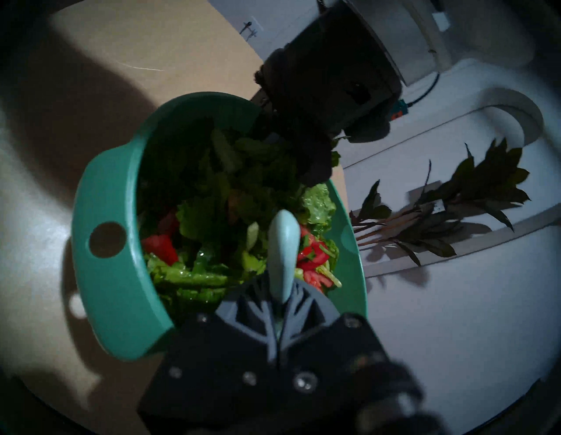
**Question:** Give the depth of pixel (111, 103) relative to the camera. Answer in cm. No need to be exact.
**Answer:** 15cm

